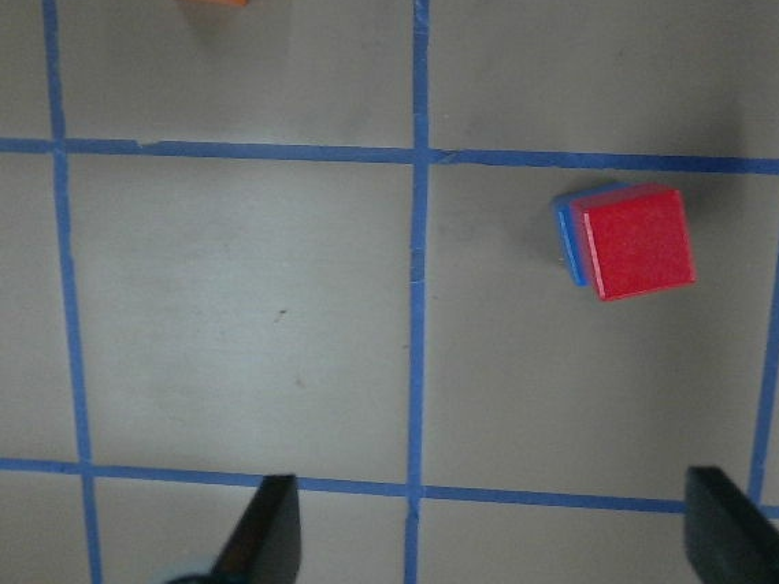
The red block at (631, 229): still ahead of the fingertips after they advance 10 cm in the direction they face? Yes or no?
Yes.

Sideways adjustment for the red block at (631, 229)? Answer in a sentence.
Measured left/right from the fingertips, the red block at (631, 229) sits 8.3 cm to the right.

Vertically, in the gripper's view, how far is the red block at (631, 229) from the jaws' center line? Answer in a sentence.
The up/down move of the end effector in its own frame that lines it up with the red block at (631, 229) is 5.3 cm up.

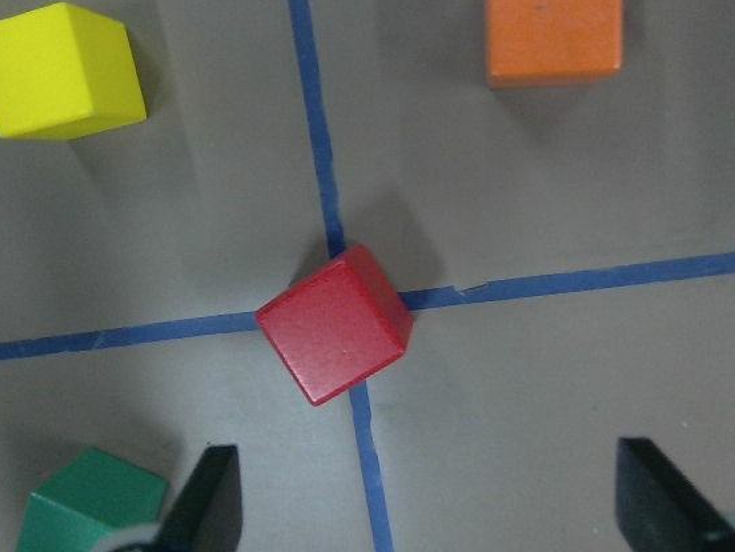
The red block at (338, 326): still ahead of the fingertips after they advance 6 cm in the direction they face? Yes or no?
Yes.

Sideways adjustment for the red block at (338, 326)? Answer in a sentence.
Measured left/right from the fingertips, the red block at (338, 326) sits 2.9 cm to the left.

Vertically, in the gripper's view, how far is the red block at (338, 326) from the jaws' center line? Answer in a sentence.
The up/down move of the end effector in its own frame that lines it up with the red block at (338, 326) is 0.7 cm up.

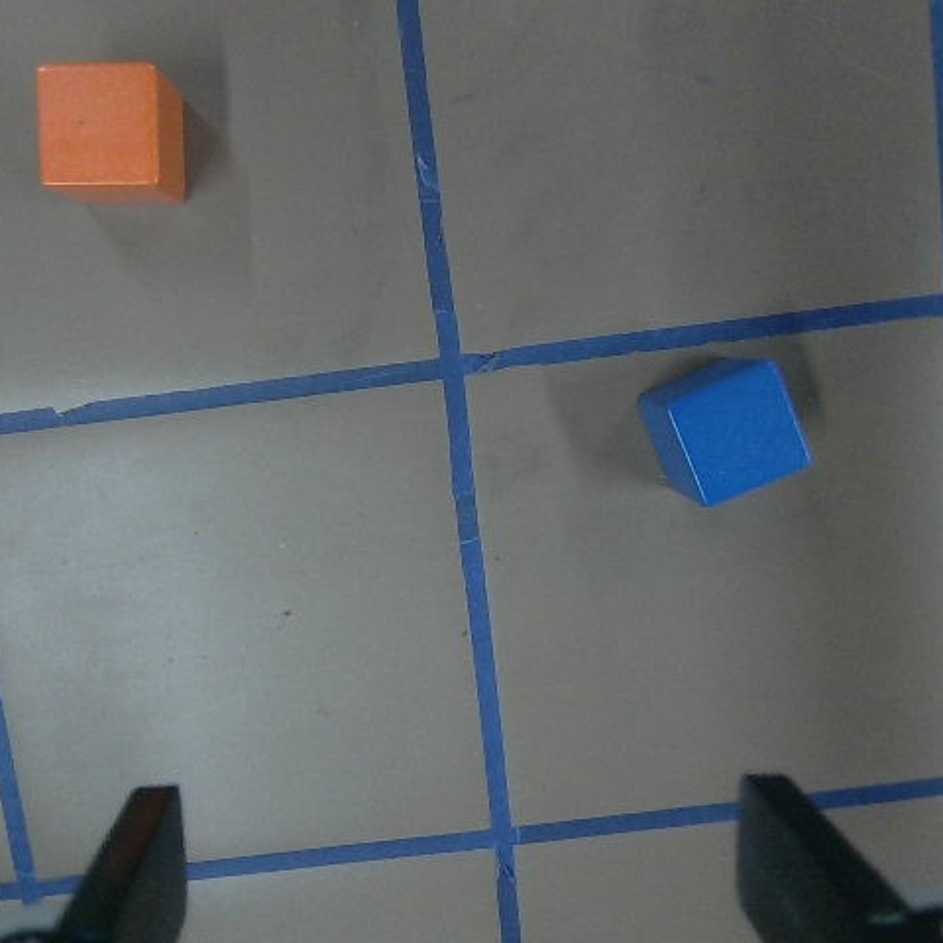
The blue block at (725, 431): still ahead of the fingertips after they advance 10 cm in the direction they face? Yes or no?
Yes.

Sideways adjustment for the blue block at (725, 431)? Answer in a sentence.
Measured left/right from the fingertips, the blue block at (725, 431) sits 13.0 cm to the right.

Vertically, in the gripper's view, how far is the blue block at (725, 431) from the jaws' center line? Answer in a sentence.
The up/down move of the end effector in its own frame that lines it up with the blue block at (725, 431) is 5.0 cm up.

